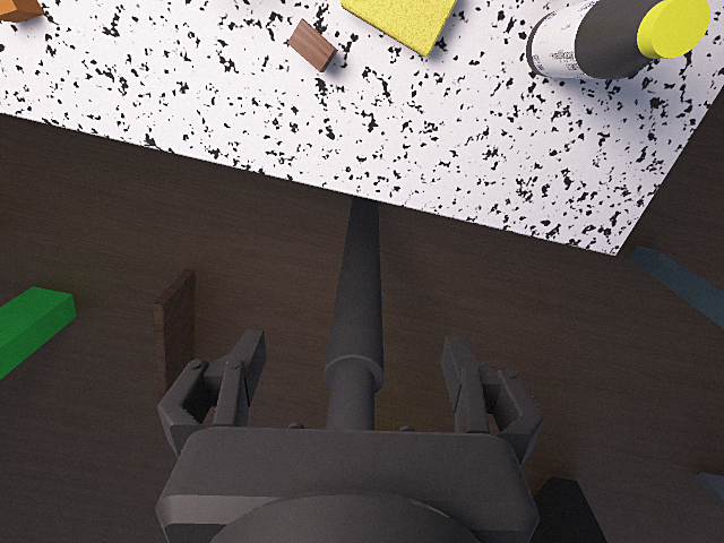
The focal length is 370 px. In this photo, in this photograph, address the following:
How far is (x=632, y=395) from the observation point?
172.5cm

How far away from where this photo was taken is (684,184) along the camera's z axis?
1.248 metres

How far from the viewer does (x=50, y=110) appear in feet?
1.271

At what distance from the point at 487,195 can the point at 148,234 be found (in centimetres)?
136.7

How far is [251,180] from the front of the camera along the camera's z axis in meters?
1.283

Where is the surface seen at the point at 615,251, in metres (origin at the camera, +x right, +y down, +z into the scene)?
(0.310, -0.024, 0.447)

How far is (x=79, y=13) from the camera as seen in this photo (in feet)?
1.133

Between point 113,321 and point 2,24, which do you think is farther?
point 113,321

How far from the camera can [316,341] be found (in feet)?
5.320

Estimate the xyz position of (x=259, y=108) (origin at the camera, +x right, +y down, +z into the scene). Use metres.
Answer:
(-0.106, -0.170, 0.381)

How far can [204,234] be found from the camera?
1.389 metres

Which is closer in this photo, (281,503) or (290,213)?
(281,503)

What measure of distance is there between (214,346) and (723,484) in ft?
8.887

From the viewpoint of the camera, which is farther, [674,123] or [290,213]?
[290,213]

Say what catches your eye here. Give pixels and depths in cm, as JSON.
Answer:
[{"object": "block", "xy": [312, 45], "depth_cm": 32.7}, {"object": "bottle", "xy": [614, 36], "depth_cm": 23.3}]

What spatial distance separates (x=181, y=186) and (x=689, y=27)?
1380 mm

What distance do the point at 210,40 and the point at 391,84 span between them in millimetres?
180

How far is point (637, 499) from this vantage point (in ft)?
6.948
